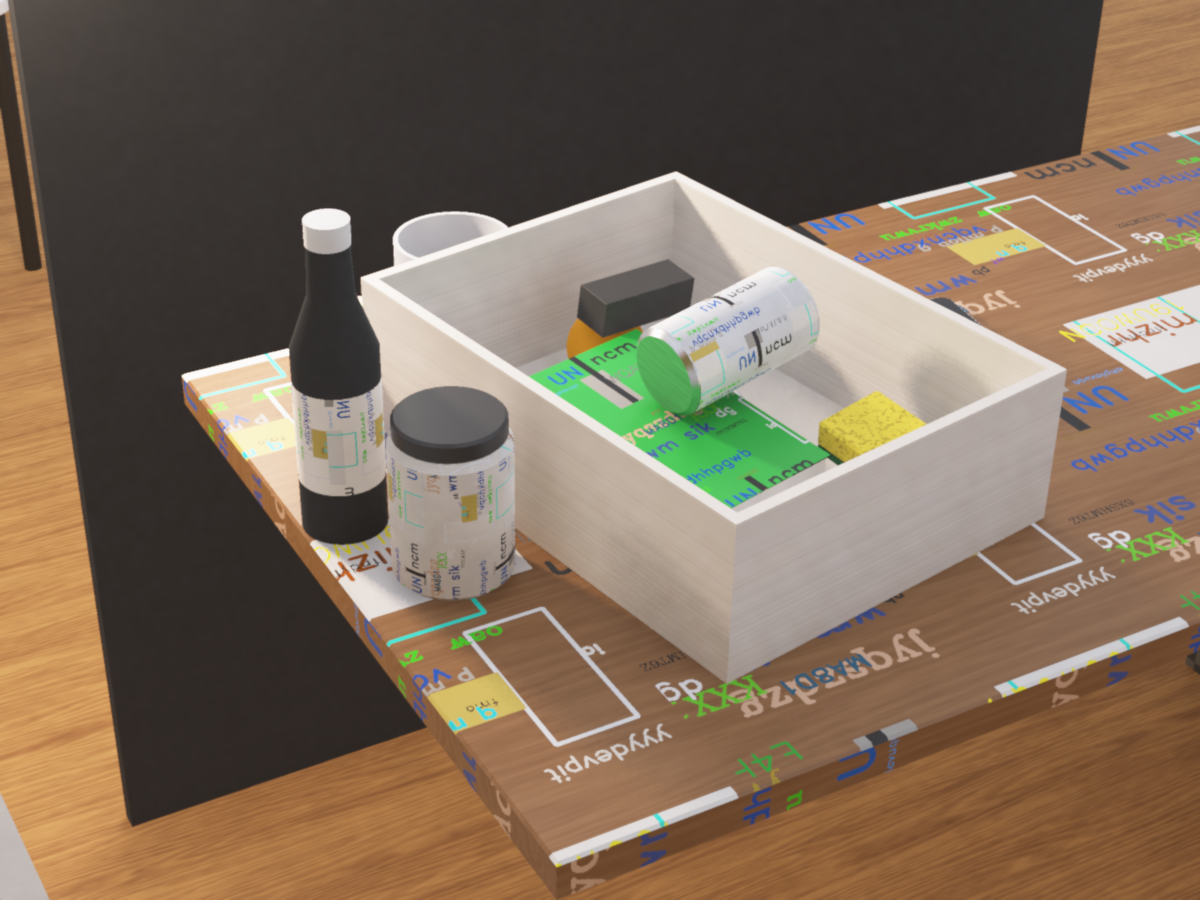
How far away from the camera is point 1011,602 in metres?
1.35

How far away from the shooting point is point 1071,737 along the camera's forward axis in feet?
7.82

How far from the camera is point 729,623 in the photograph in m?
1.25

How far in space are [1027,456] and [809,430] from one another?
0.633ft

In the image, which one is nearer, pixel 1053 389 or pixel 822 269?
pixel 1053 389

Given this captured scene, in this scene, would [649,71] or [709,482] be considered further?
[649,71]

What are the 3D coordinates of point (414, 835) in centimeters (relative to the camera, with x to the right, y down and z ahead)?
(-20.2, 41.9, 222.9)

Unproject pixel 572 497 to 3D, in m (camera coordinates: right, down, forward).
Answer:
(-0.018, 0.031, 1.347)

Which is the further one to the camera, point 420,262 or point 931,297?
point 931,297

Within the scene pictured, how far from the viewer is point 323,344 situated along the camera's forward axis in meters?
1.32

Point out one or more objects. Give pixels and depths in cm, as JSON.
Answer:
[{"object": "block", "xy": [635, 298], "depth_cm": 151.9}, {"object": "can", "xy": [727, 340], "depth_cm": 140.6}]

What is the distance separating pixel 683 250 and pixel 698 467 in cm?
31.3

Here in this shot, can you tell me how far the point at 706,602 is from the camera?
1265 millimetres

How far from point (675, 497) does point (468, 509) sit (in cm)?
14.0

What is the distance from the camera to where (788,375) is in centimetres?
159.6

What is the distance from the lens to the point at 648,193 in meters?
1.61

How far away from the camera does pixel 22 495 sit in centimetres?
278.3

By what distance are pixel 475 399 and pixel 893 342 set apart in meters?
0.34
